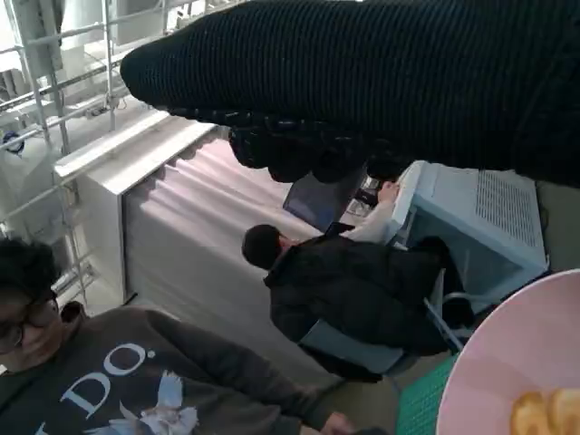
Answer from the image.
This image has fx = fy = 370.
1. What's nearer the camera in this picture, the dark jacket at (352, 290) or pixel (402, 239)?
Between pixel (402, 239) and the dark jacket at (352, 290), the nearer to the camera turns out to be the dark jacket at (352, 290).
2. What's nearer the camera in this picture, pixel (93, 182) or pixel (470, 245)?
Between pixel (470, 245) and pixel (93, 182), the nearer to the camera turns out to be pixel (470, 245).
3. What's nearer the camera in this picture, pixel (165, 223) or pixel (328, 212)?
Between pixel (328, 212) and pixel (165, 223), the nearer to the camera turns out to be pixel (328, 212).
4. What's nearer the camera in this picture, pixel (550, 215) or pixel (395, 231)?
Between pixel (395, 231) and pixel (550, 215), the nearer to the camera turns out to be pixel (395, 231).
